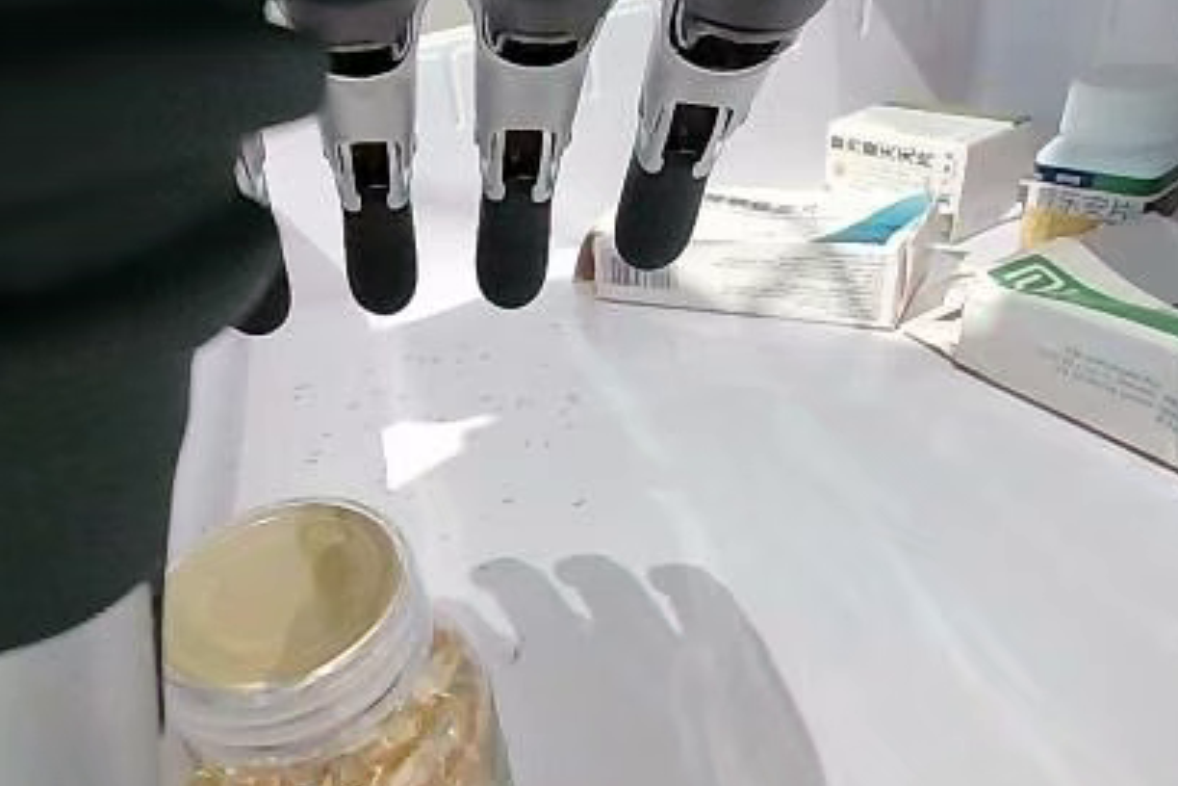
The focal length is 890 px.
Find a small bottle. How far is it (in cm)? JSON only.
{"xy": [1124, 154], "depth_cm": 30.8}
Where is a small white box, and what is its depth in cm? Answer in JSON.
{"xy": [971, 160], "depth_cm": 35.6}
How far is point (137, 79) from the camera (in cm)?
5.0
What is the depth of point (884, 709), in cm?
20.6
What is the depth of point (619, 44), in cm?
38.8
